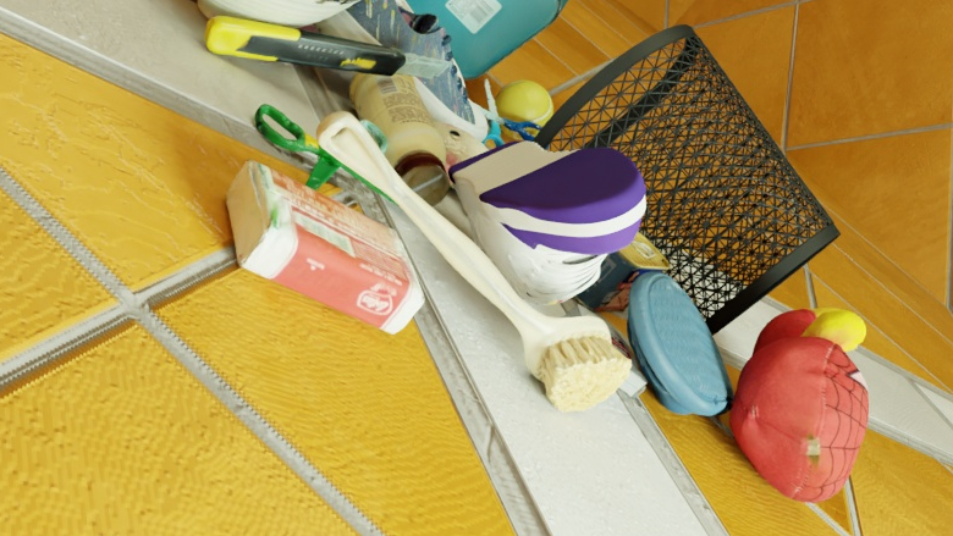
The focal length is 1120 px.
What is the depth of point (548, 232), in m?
0.73
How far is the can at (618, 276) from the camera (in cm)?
96.5
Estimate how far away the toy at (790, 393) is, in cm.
90.2
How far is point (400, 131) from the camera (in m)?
0.86
